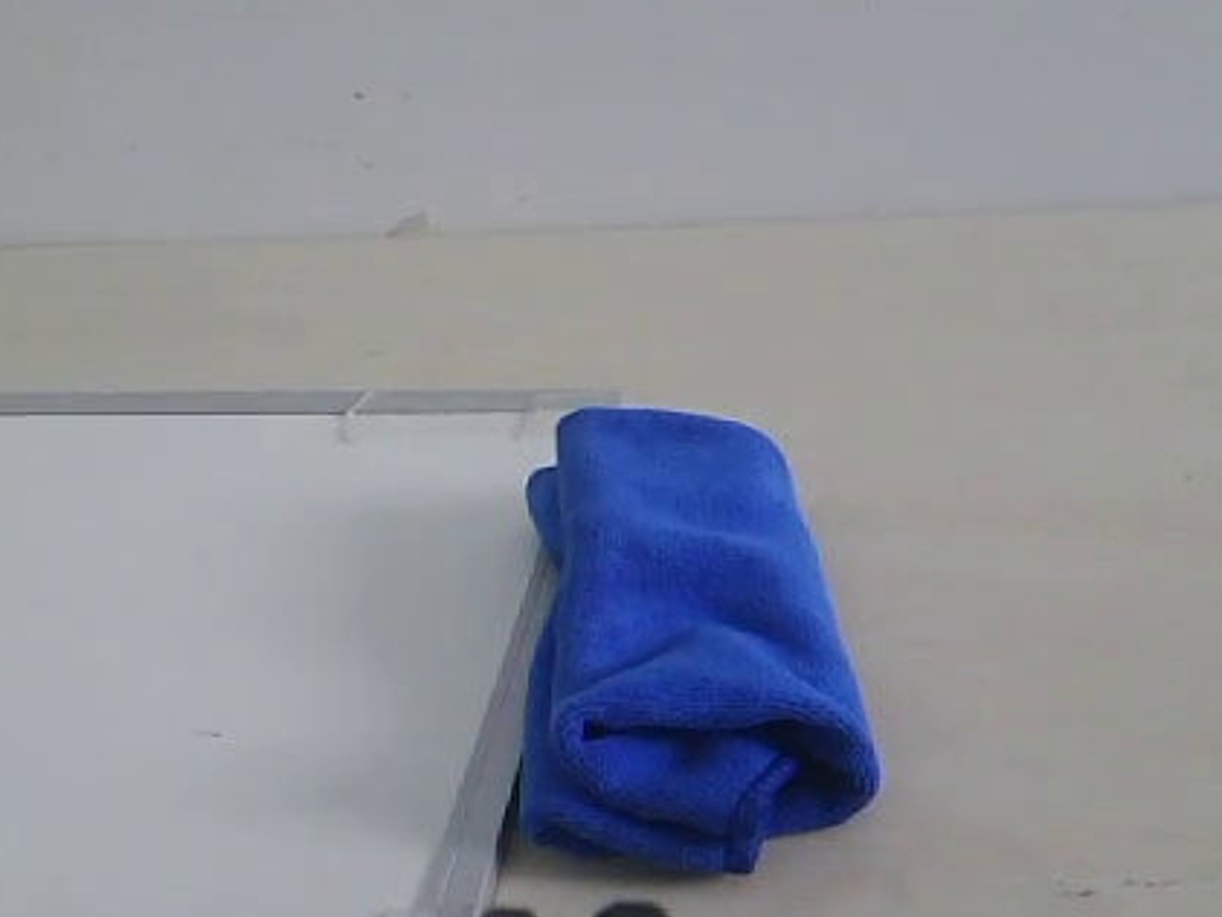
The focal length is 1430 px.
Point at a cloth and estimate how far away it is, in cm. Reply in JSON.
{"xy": [695, 634], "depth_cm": 37.3}
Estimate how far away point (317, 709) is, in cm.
41.3
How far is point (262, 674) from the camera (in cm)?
42.8
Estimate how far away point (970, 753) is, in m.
0.37
